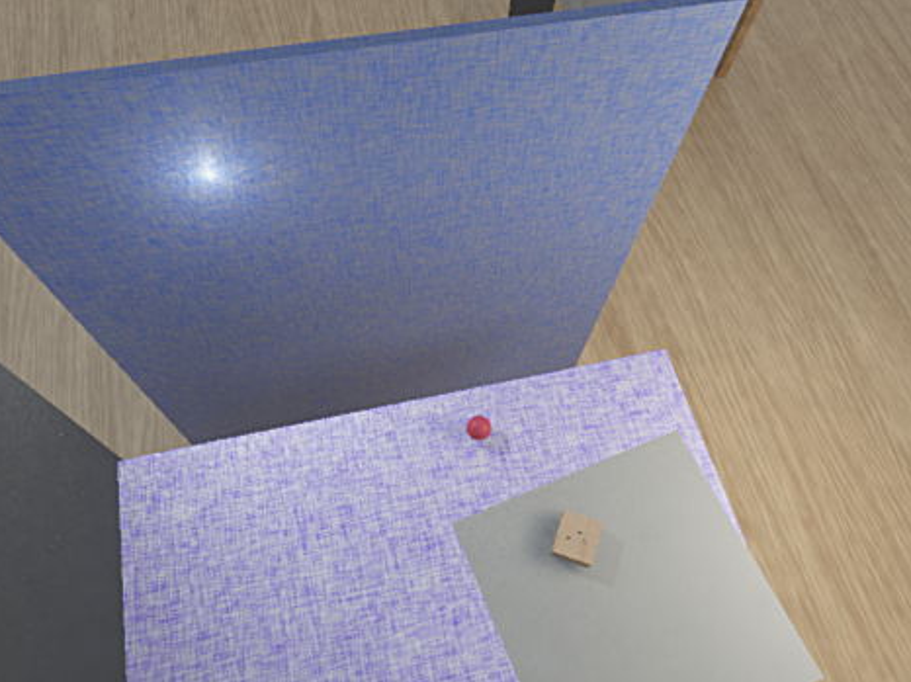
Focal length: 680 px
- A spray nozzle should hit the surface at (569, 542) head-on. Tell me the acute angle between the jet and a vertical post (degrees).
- around 1°
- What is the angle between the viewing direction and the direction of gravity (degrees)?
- around 28°
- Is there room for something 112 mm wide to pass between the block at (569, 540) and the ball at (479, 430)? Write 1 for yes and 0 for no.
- 1
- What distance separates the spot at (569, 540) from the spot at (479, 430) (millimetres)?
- around 223 mm
